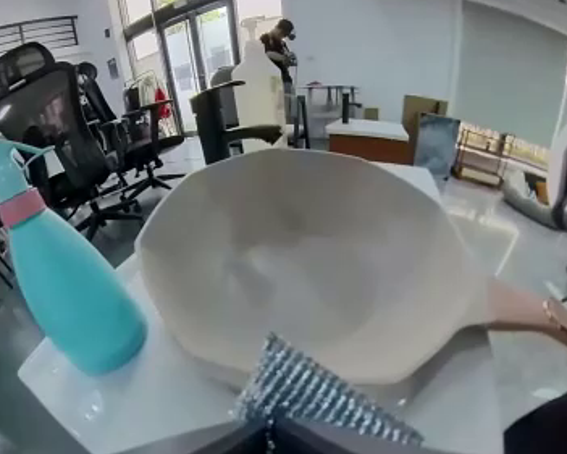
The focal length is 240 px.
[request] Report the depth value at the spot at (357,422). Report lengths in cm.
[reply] Looks like 10.0 cm.
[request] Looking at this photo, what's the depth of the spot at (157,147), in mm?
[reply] Approximately 1767 mm.
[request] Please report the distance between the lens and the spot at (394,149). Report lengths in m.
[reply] About 1.227 m.
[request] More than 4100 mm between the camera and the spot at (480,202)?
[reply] no
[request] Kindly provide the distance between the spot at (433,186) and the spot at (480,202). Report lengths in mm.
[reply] Around 2918 mm, point to point.
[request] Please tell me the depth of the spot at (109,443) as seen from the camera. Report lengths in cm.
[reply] It's roughly 10.1 cm from the lens.
